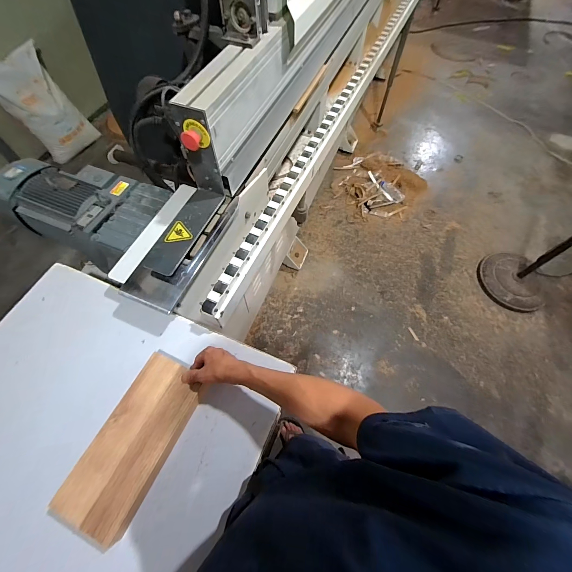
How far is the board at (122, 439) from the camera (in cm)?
56.4
